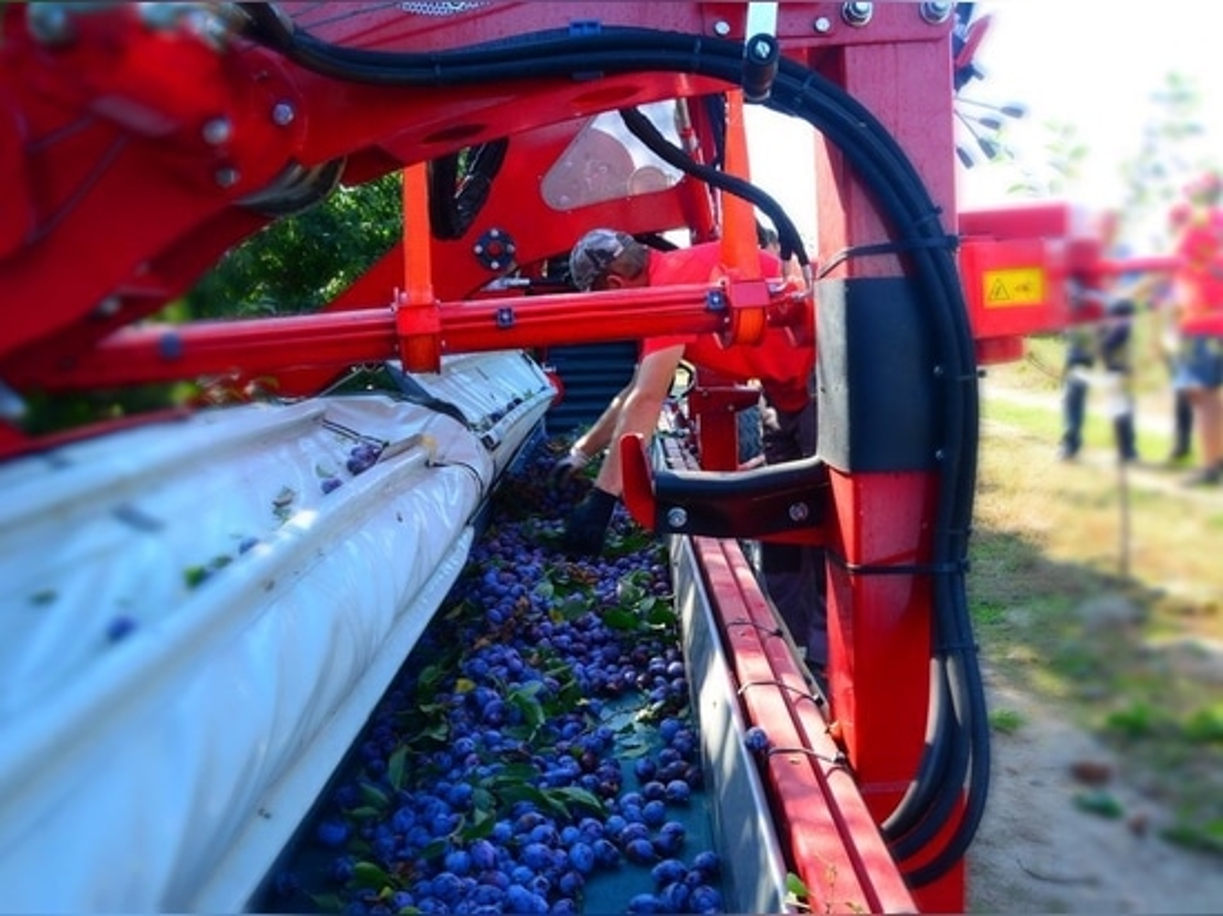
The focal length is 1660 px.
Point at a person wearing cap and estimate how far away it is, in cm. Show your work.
Position in the image: (657, 385)
Edges: (612, 230), (817, 656)
Size in pixels = √((817 − 612)² + (656 − 230)²) = 473 px
True size ≈ 133.4 cm
Distance = focal length × true size / size in pixels = 1660 × 133.4 / 473 = 468.2 cm
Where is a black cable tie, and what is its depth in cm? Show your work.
Position in the image: (888, 250)
Edges: (821, 267), (959, 239)
Size in pixels = √((959 − 821)² + (267 − 239)²) = 141 px
True size ≈ 21.8 cm
Distance = focal length × true size / size in pixels = 1660 × 21.8 / 141 = 256.7 cm
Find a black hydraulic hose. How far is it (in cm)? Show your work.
Position in the image: (923, 272)
Edges: (597, 38), (983, 805)
Size in pixels = √((983 − 597)² + (805 − 38)²) = 859 px
True size ≈ 132.3 cm
Distance = focal length × true size / size in pixels = 1660 × 132.3 / 859 = 255.7 cm
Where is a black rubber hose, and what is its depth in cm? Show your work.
Position in the image: (719, 181)
Edges: (621, 112), (810, 259)
Size in pixels = √((810 − 621)² + (259 − 112)²) = 239 px
True size ≈ 44.1 cm
Distance = focal length × true size / size in pixels = 1660 × 44.1 / 239 = 306.3 cm
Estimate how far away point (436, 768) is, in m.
3.554
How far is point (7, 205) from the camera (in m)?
2.010
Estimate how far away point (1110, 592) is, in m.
1.781
